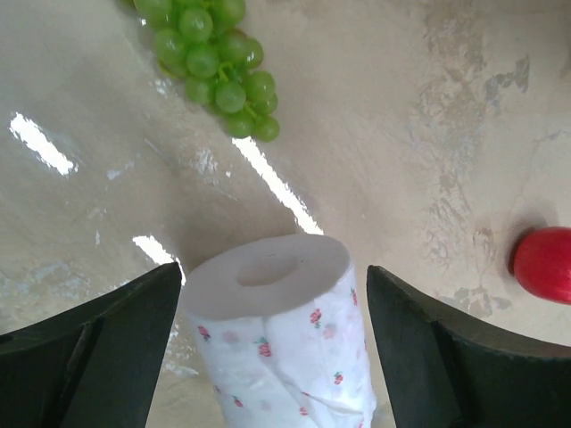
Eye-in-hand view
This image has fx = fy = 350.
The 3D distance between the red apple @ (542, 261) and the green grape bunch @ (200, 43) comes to 0.356 meters.
